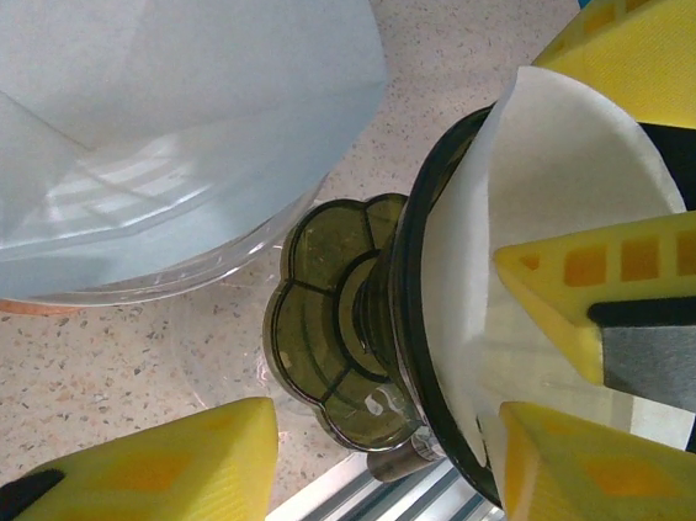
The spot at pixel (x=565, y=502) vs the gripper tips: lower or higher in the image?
lower

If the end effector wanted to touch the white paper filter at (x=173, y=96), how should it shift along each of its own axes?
2.4 inches left, 2.0 inches up, 2.8 inches forward

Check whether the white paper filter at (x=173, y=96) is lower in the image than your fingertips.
no

